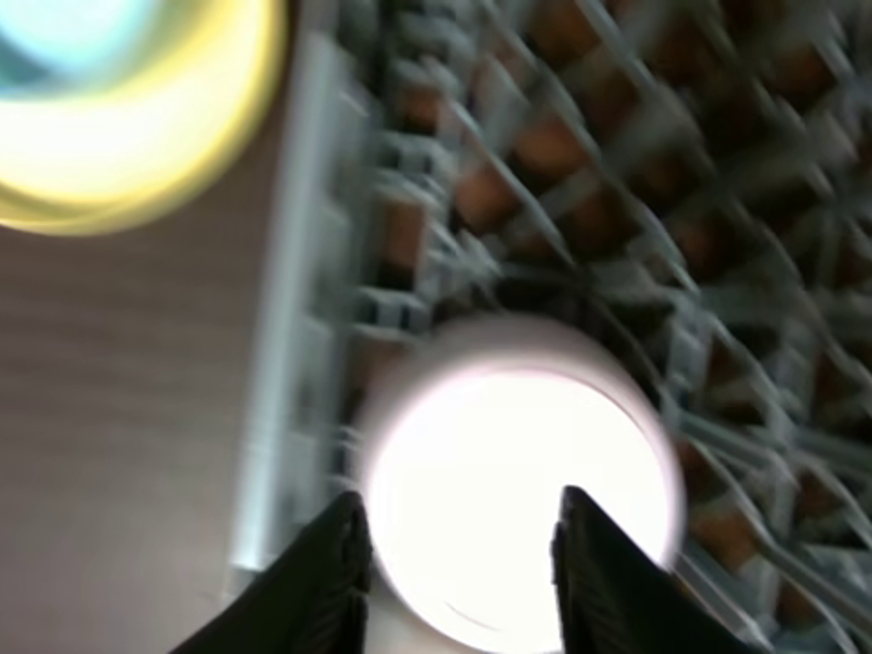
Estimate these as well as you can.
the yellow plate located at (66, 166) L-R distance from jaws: Left by 17.5 cm.
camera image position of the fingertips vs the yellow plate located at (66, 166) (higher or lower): Lower.
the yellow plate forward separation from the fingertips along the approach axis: 19.7 cm.
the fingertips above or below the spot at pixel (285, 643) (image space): Above.
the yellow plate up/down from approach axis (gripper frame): Up by 2.7 cm.
